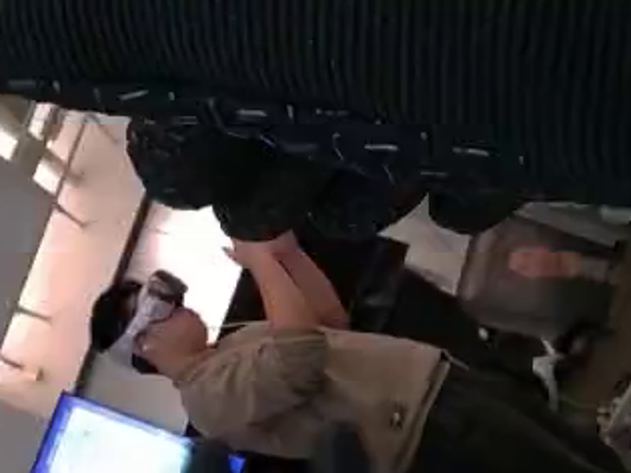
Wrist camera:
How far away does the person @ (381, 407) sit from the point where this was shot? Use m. About 1.137 metres.
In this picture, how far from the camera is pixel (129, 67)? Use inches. About 3.4 inches.
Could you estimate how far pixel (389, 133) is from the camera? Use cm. About 8.2 centimetres.
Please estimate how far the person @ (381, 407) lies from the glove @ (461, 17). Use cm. About 109.7 centimetres.
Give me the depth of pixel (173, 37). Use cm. About 8.3 centimetres.
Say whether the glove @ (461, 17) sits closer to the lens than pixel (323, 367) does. Yes.
